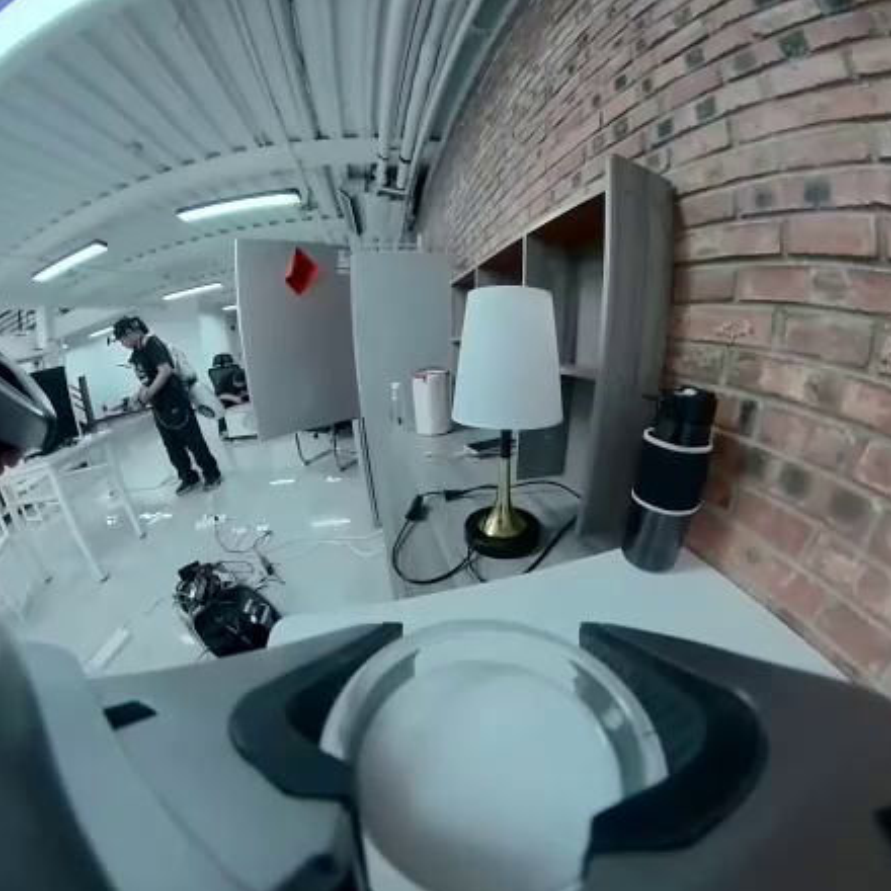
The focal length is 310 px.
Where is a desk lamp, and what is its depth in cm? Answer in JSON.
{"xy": [509, 365], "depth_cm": 36.1}
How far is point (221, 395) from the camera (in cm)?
350.3
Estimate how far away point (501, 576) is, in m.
0.435
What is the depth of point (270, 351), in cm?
108.1
